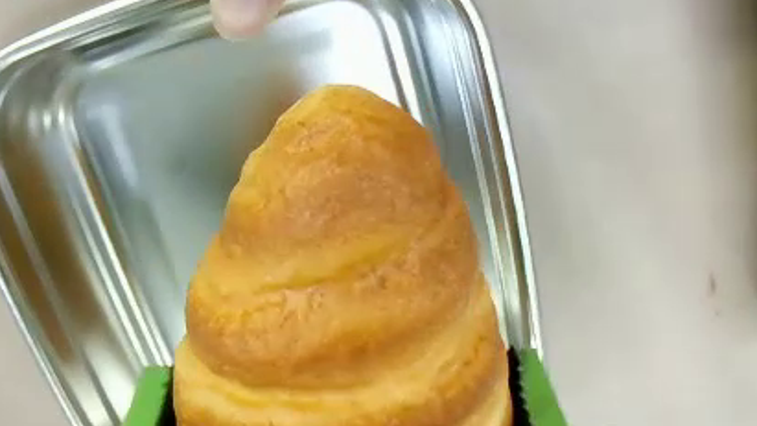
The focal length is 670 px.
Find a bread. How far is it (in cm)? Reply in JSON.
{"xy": [343, 384], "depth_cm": 9.9}
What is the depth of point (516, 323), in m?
0.178
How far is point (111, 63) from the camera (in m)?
0.186
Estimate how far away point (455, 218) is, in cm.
10.6
